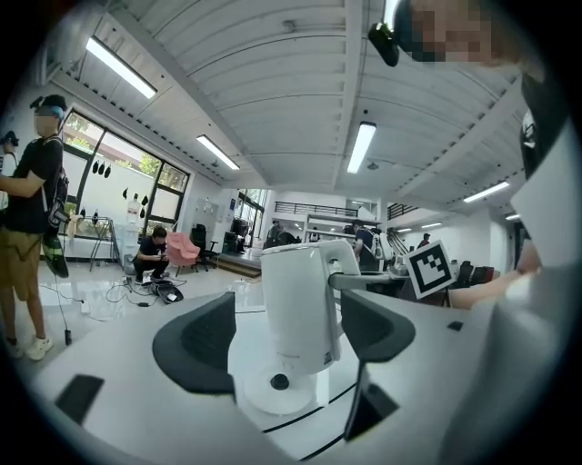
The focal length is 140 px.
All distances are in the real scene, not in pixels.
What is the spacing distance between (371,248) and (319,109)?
2091 mm

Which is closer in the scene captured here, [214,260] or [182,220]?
[182,220]

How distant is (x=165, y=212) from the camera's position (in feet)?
9.552

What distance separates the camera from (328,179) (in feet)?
11.275

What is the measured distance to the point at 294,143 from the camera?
229.5 centimetres

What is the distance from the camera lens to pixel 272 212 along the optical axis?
5090 mm

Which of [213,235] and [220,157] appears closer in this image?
[220,157]

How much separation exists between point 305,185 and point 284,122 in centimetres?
210.0

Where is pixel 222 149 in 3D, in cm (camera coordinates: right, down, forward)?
(-150.3, -177.2, 264.8)

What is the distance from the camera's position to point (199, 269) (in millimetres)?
2913

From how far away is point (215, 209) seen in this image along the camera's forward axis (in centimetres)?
385.4

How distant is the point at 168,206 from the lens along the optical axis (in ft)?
9.737

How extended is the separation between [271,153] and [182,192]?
2.825 m

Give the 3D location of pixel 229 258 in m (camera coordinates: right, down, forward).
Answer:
(-1.740, 0.882, 3.753)

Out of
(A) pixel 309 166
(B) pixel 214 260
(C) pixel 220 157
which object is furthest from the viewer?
(B) pixel 214 260

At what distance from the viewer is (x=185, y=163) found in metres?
2.951

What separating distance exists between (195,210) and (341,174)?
3819mm
